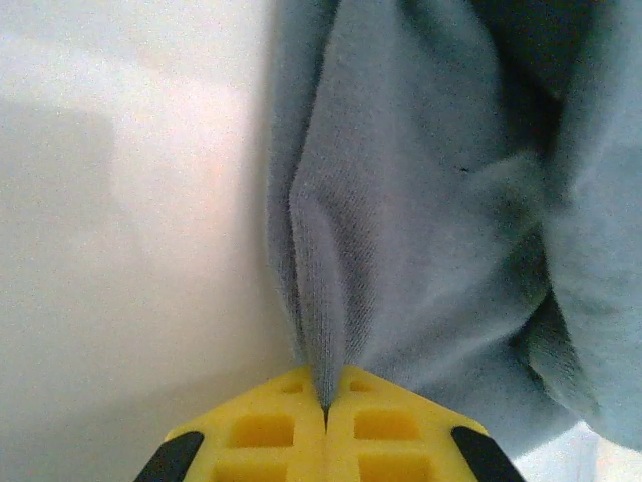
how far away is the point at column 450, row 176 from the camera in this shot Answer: 12.0 centimetres
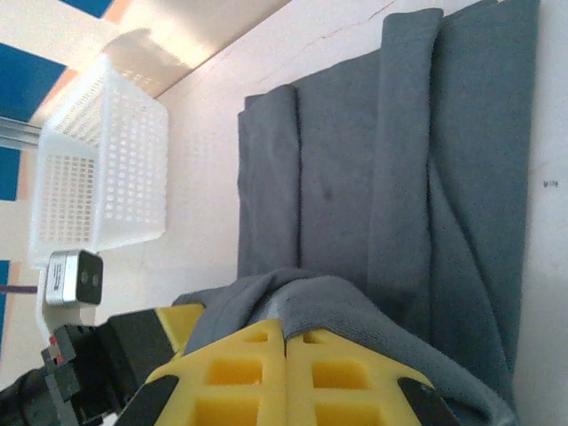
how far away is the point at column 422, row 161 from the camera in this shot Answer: 23.3 centimetres
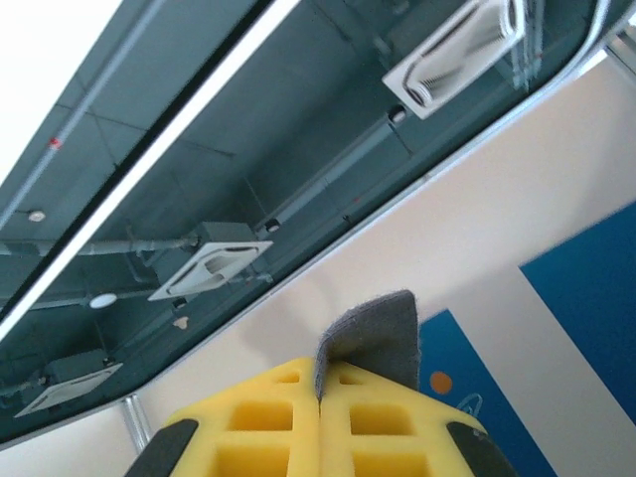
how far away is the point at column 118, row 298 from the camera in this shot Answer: 367.6 centimetres
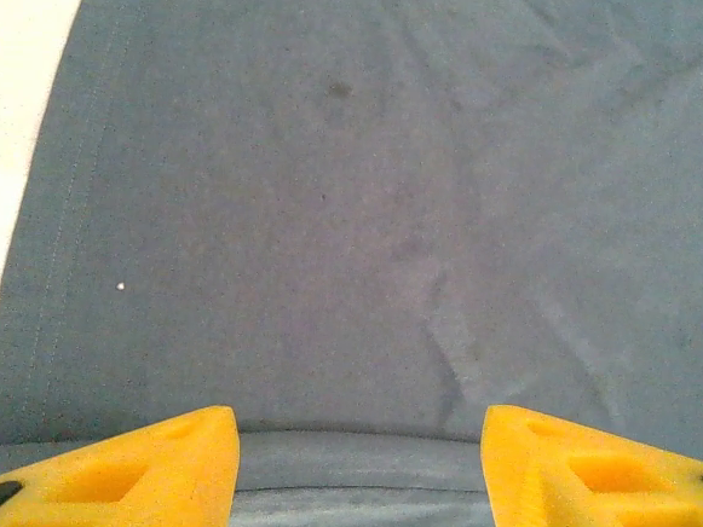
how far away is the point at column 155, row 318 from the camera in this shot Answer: 18.8 centimetres
